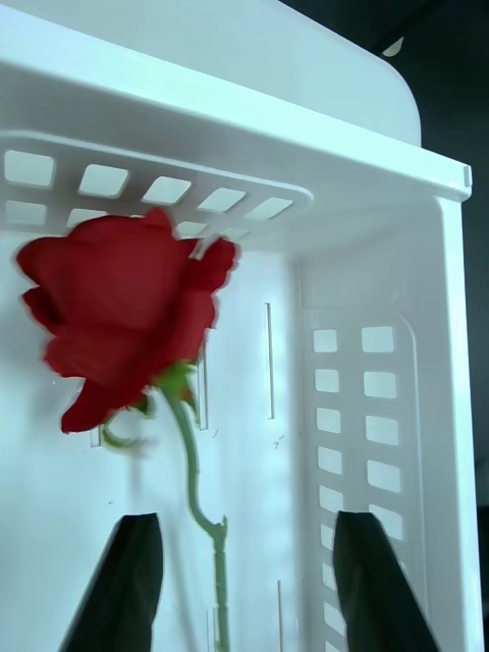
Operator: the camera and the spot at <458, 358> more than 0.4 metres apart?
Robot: Nope.
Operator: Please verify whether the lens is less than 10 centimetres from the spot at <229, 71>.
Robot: Nope.
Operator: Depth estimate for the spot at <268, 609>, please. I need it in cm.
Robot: 24.7 centimetres.
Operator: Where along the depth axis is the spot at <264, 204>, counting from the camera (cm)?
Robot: 18.1 centimetres.
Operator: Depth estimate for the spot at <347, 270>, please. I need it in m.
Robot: 0.235 metres.
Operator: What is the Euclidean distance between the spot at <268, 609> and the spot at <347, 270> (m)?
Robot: 0.215 metres.
